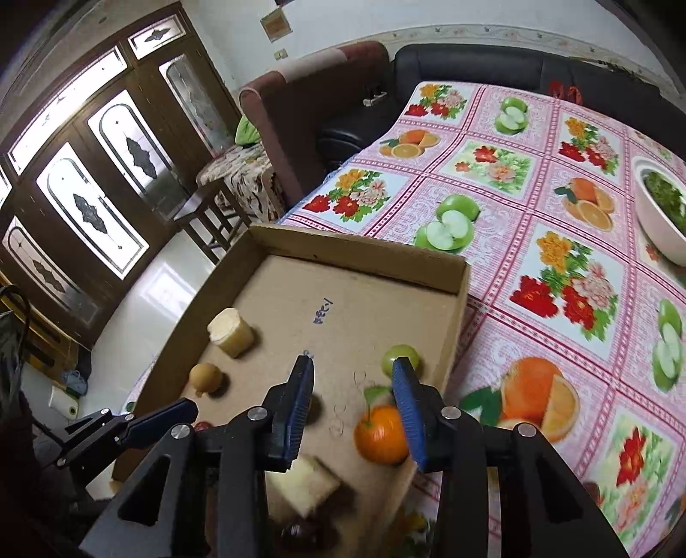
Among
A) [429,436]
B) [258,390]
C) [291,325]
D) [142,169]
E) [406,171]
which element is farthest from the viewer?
[142,169]

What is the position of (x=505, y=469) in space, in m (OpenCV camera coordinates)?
(0.049, 0.055, 0.059)

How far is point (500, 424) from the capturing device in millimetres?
128

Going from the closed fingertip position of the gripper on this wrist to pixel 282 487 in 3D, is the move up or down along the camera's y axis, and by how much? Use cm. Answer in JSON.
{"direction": "down", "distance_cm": 6.7}

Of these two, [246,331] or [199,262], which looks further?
[199,262]

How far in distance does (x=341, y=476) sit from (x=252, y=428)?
97 mm

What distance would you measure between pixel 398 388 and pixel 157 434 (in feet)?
0.48

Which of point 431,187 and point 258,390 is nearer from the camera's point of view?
point 258,390

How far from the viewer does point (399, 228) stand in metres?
0.24

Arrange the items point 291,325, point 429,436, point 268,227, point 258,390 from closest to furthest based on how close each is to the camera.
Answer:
point 429,436 < point 258,390 < point 291,325 < point 268,227

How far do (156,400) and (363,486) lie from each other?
189 millimetres

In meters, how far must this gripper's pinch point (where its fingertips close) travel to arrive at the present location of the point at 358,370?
0.04

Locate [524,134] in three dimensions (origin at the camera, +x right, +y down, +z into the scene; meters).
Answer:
(0.236, -0.217, 0.249)

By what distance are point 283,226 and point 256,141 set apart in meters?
2.23

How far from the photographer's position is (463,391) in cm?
14.8

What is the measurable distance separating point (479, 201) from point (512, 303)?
0.12 m

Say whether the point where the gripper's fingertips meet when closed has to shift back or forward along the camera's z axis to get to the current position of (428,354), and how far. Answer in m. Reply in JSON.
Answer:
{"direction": "forward", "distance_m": 0.037}

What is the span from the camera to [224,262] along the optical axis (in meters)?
0.23

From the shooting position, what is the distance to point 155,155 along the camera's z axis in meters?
1.89

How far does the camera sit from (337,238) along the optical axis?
19.9cm

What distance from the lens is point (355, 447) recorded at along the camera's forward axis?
0.469 feet

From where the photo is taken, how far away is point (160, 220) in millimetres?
2264

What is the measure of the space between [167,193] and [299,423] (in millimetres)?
3124

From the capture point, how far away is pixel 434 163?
277 millimetres

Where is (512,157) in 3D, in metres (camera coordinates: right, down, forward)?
(0.202, -0.171, 0.249)

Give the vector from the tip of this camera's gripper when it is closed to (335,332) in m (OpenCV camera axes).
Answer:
(-0.012, -0.009, 0.063)

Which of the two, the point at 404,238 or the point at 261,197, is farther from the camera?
the point at 261,197
